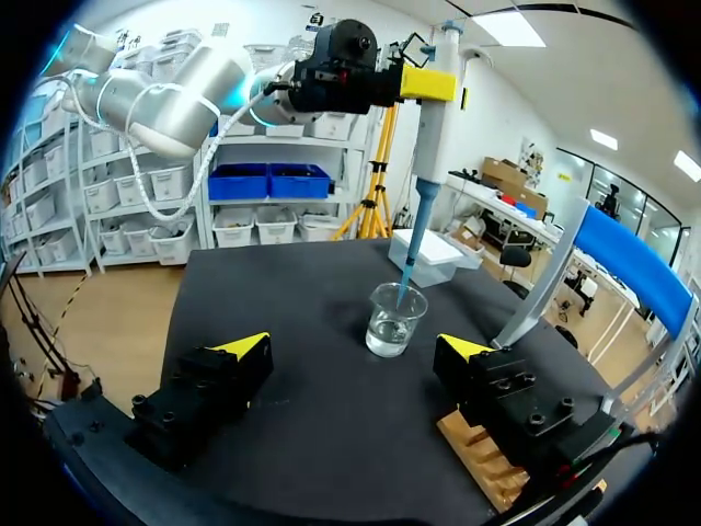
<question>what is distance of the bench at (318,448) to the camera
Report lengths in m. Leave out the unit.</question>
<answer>0.17</answer>
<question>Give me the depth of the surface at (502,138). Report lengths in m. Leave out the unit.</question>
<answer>2.71</answer>
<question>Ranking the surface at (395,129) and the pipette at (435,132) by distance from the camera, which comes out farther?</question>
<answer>surface at (395,129)</answer>
